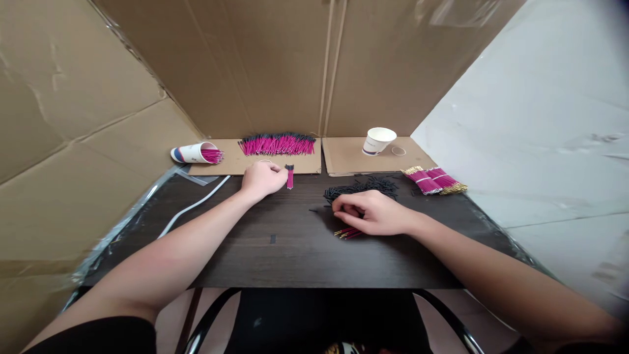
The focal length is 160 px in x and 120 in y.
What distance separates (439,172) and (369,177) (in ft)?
0.59

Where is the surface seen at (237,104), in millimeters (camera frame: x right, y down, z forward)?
(-188, -255, 413)

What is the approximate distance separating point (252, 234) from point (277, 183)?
0.478 ft

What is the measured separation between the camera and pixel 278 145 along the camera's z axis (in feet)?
1.55

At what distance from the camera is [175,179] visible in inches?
16.74

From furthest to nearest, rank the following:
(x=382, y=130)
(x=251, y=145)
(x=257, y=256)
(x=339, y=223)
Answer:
1. (x=251, y=145)
2. (x=382, y=130)
3. (x=339, y=223)
4. (x=257, y=256)

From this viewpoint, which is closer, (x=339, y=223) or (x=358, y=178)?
(x=339, y=223)

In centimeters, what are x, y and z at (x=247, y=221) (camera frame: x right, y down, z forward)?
(-13.0, 12.3, 33.3)

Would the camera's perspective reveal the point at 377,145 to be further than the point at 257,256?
Yes

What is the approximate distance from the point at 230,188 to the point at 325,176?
25.3 cm

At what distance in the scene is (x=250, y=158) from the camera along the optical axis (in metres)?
0.46

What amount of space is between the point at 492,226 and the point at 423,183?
176 mm

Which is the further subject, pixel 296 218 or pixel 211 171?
pixel 211 171

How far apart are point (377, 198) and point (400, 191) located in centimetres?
18.2

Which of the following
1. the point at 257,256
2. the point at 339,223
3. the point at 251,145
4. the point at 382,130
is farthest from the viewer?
the point at 251,145

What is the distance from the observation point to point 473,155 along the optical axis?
14.47 inches

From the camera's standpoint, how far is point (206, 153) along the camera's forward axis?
43.5 cm

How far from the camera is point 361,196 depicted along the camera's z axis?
26.9cm

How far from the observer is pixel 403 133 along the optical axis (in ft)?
1.75

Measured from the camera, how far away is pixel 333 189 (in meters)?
0.39

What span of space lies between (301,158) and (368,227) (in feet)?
0.97

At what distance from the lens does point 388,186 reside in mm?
398

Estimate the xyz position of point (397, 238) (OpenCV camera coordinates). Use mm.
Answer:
(177, 156, 309)
